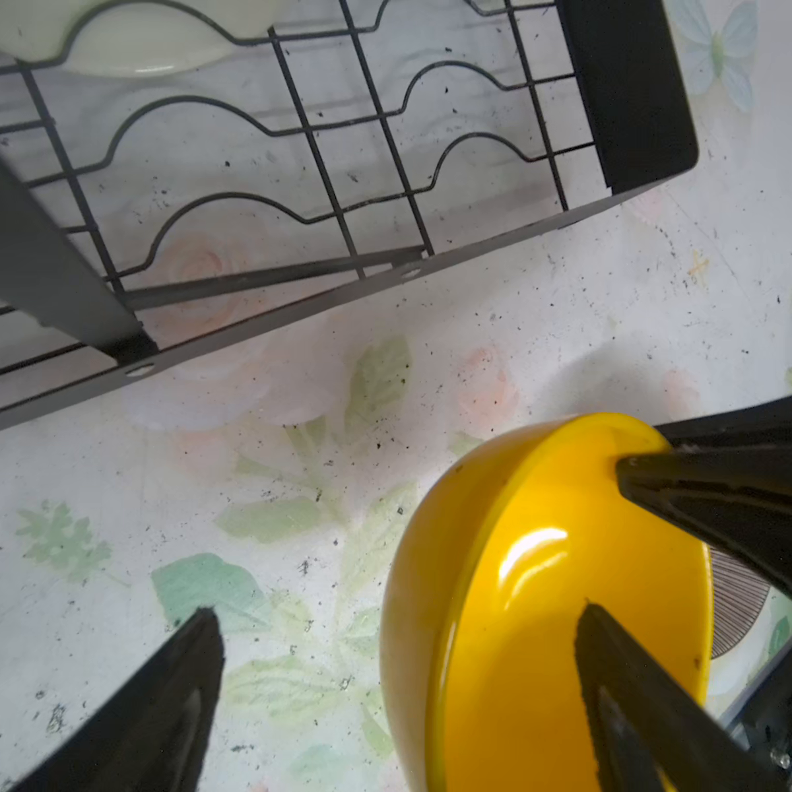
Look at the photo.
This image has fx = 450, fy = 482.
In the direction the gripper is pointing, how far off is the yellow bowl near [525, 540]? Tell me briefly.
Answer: Approx. 4.8 centimetres.
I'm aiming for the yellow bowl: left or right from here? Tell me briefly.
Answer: From what I can see, right.
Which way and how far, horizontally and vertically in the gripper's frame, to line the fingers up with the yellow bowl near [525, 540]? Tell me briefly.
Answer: The gripper should go 4.2 centimetres right and 2.2 centimetres down.
